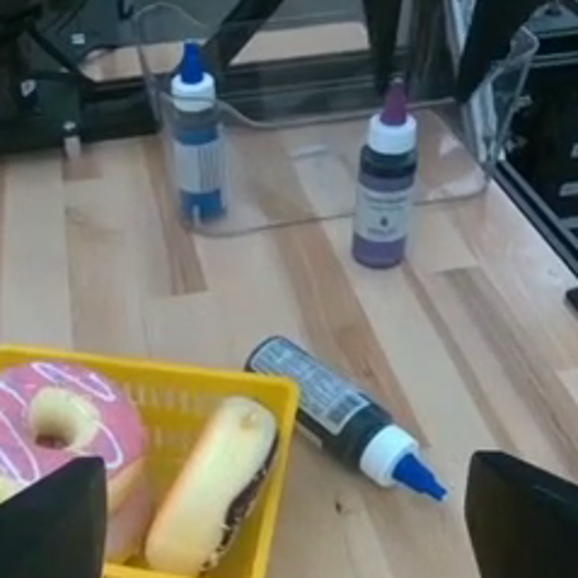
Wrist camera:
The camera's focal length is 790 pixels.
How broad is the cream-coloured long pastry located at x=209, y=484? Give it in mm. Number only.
32
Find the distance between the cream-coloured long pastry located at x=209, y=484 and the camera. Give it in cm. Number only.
29.9
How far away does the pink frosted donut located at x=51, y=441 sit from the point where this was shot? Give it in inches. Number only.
13.6
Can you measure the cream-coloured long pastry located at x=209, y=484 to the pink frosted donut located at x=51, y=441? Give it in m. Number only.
0.085
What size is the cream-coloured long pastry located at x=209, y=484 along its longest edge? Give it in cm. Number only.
7.4
